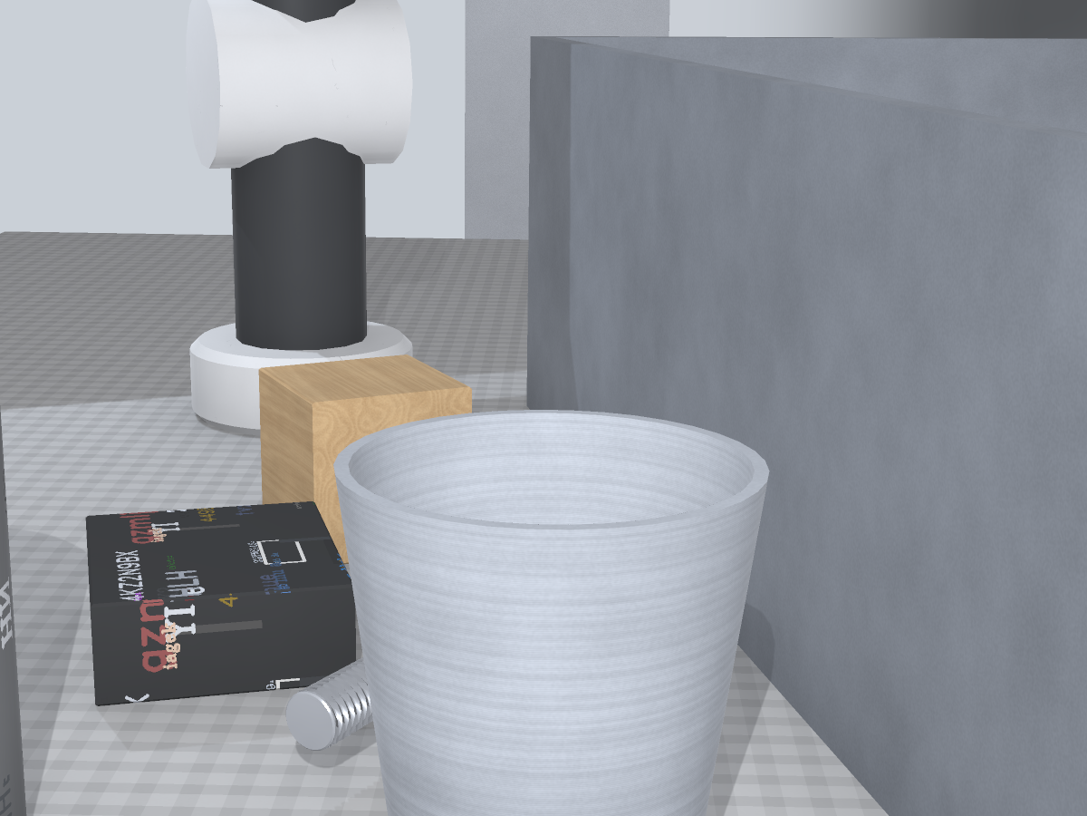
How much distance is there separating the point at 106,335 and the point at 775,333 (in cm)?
56.6

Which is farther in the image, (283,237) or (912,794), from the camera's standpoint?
(283,237)

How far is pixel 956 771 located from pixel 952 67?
0.504 metres

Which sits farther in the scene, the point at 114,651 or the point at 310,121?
the point at 310,121

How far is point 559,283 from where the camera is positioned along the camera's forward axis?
0.751m

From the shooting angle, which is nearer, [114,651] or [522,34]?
[114,651]

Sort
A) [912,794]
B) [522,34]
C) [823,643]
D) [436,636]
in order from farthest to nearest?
[522,34]
[823,643]
[912,794]
[436,636]

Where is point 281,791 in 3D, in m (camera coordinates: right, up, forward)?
(-0.065, -0.096, 0.439)

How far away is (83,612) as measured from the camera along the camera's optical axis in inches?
21.96

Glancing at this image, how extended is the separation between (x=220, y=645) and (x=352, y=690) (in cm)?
6.8

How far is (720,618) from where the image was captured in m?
0.345

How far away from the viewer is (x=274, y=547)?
1.736 ft

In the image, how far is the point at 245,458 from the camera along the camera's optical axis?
734 millimetres

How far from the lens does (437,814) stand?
1.150ft

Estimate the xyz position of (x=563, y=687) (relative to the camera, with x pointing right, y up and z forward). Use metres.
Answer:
(0.004, -0.053, 0.331)

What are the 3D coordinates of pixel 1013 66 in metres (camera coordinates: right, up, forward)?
(0.222, 0.161, 0.831)

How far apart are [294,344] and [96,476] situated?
11.3cm

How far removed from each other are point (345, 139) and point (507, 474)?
389 mm

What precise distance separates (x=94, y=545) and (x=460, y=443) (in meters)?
0.178

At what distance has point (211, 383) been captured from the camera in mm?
772

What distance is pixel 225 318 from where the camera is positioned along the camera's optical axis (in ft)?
3.349

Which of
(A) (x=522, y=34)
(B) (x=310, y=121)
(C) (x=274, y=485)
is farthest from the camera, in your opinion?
(A) (x=522, y=34)

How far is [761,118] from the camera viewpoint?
498mm
